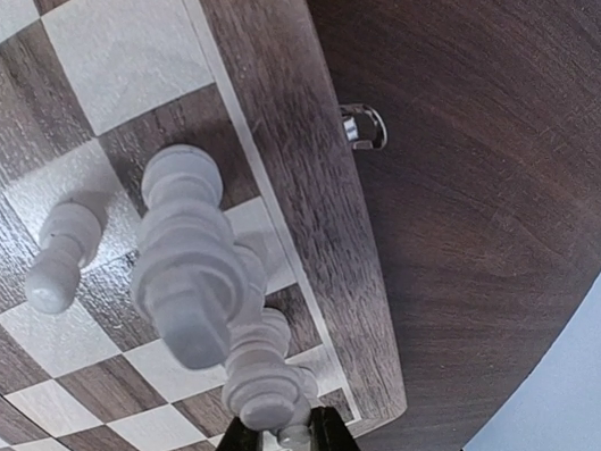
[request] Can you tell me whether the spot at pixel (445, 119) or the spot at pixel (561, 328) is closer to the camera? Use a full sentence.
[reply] Between the spot at pixel (561, 328) and the spot at pixel (445, 119), the nearer to the camera turns out to be the spot at pixel (445, 119).
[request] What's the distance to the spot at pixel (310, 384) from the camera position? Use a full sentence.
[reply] Looking through the camera, the spot at pixel (310, 384) is about 5.1 inches away.
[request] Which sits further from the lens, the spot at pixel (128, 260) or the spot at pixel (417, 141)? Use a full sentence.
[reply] Ranking the spot at pixel (417, 141) and the spot at pixel (128, 260) by depth, the farther comes out as the spot at pixel (417, 141).
